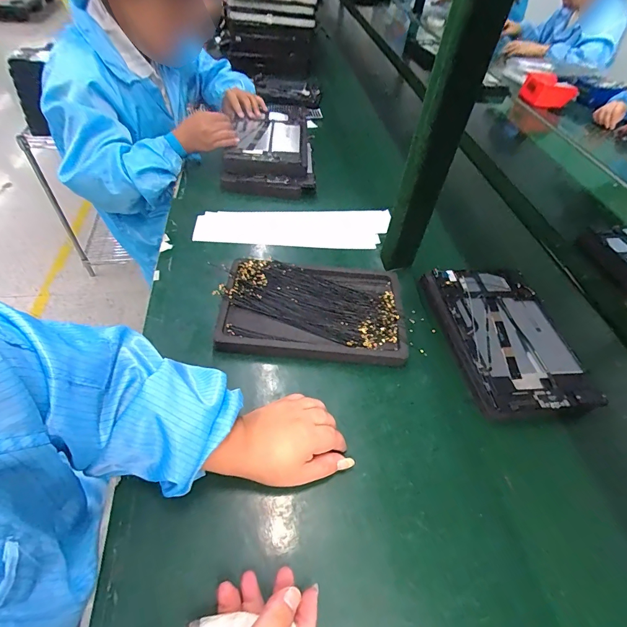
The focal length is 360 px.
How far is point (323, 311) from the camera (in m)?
0.49
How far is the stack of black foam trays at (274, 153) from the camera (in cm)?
75.5
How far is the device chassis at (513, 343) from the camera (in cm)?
51.1
